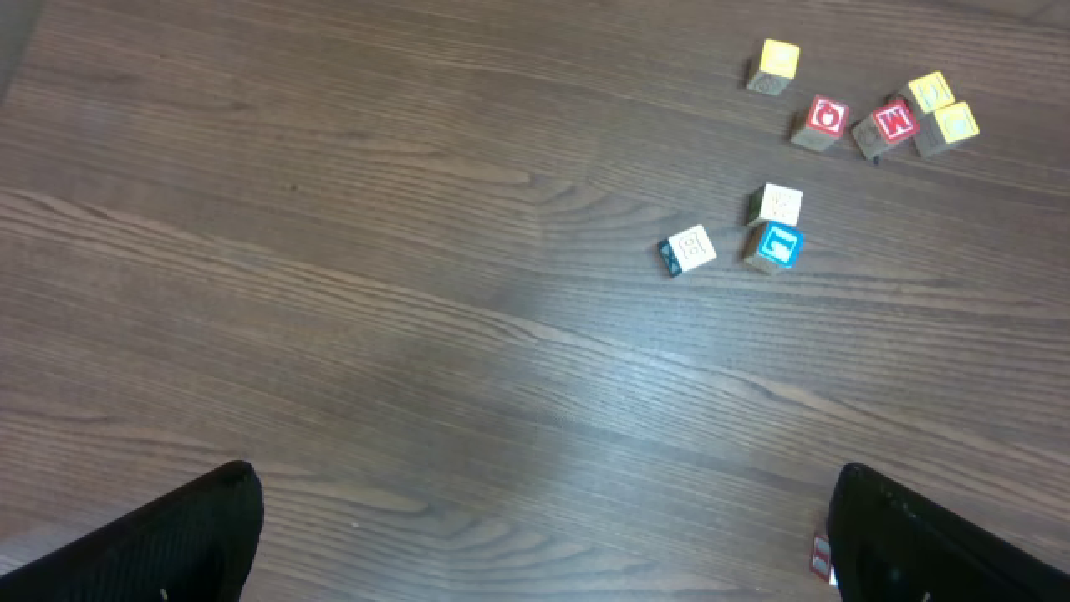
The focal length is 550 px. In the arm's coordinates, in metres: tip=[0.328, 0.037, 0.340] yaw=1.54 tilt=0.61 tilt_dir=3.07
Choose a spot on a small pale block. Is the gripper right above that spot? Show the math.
Small pale block: at (686, 249)
Spot straight below the gripper: (524, 410)
Gap right in the image ≈ 0.125 m
Gap up in the image ≈ 0.126 m
Image right, in the arm's axes = (cos(yaw), sin(yaw)) = (cos(1.54), sin(1.54)) = (0.031, 1.000)
Image up, in the arm's axes = (-sin(yaw), cos(yaw)) = (-1.000, 0.031)
Move = gap right × image right + gap up × image up = 0.125 × (0.031, 1.000) + 0.126 × (-1.000, 0.031) = (-0.122, 0.129) m
Target = tip + move = (0.328, 0.037) + (-0.122, 0.129) = (0.206, 0.166) m
Length of the move = √((-0.122)² + 0.129²) = 0.178 m
Lined up (within 0.02 m)? 0.178 ≥ 0.02, so no
